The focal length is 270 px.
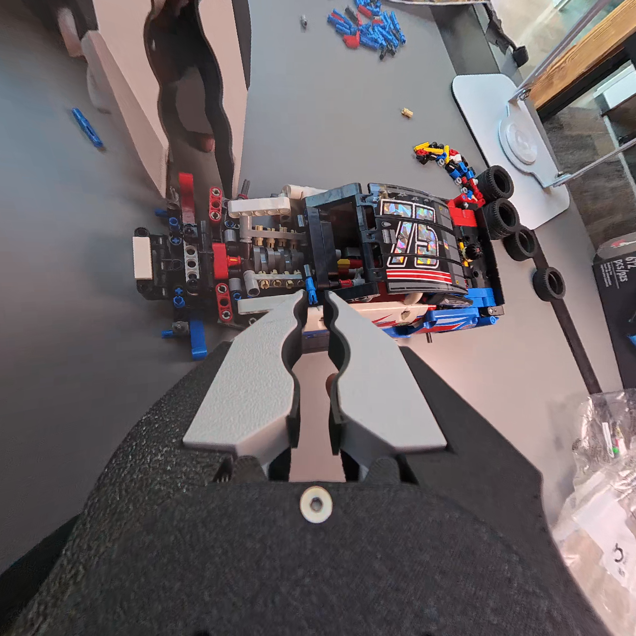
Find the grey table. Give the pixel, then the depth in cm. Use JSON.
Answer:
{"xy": [344, 113], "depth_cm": 26.6}

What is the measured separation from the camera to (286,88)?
0.24m

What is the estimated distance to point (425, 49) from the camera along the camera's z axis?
34.2 centimetres

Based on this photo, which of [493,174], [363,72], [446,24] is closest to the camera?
[363,72]

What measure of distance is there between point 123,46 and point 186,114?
0.07m

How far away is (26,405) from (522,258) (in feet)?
1.50

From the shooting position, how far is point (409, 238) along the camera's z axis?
17.1cm

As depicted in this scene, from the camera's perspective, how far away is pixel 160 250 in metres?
0.15

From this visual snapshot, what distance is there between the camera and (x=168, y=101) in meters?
0.20

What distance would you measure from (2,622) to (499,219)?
0.45 m

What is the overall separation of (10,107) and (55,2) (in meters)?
0.07

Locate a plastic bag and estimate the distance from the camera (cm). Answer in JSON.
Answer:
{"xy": [606, 482], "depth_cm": 26.2}

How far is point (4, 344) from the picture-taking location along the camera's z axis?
0.456ft

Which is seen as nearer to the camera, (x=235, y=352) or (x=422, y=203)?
(x=235, y=352)

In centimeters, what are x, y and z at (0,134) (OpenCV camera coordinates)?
(-18.4, -10.6, 15.5)

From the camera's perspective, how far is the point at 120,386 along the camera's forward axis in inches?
6.10

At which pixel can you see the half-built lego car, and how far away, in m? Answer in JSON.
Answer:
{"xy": [344, 254], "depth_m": 0.184}

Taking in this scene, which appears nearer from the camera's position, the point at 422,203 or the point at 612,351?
the point at 422,203

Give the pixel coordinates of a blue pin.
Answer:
(310,287)

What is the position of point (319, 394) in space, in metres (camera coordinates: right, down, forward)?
(0.001, 0.058, 0.201)

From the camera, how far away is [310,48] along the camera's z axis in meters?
0.26
